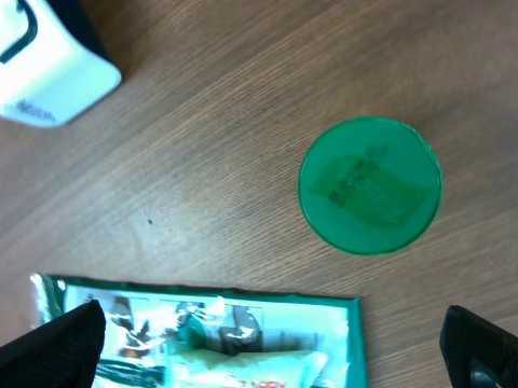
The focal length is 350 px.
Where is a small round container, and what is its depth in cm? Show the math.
Position in the image: (370, 171)
Edges: (298, 185), (441, 185)
Size in pixels = 441 - 298 = 143 px
Physical size ≈ 6.3 cm
Depth = focal length · physical size / size in pixels = 350 · 6.3 / 143 = 15.4 cm
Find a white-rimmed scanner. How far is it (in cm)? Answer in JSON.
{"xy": [18, 46], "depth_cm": 22.7}
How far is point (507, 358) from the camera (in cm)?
6.9
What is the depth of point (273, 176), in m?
0.259
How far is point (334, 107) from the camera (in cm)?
24.5
